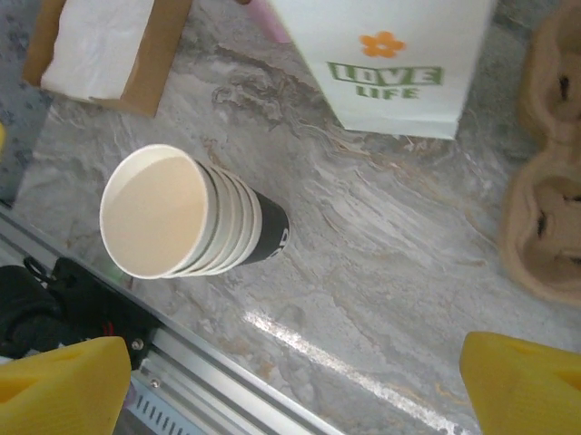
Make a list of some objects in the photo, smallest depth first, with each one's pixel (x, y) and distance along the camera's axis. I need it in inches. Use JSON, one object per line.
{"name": "white paper bag", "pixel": [406, 67], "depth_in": 8.6}
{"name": "cardboard cup carrier", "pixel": [166, 213], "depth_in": 10.0}
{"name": "cardboard cup carrier", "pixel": [540, 236], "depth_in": 10.5}
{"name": "pink object", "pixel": [269, 16], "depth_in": 14.4}
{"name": "brown cardboard box", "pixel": [142, 91], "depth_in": 17.5}
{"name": "white napkin", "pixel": [97, 43], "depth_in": 19.4}

